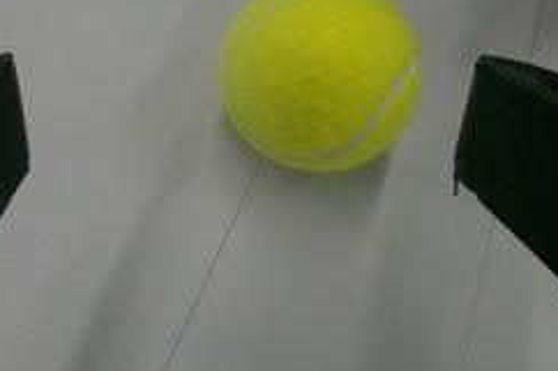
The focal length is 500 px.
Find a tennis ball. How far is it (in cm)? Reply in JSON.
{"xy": [319, 72], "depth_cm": 14.3}
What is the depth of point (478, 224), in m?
0.19
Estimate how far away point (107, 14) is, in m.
0.21
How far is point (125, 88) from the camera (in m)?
0.20
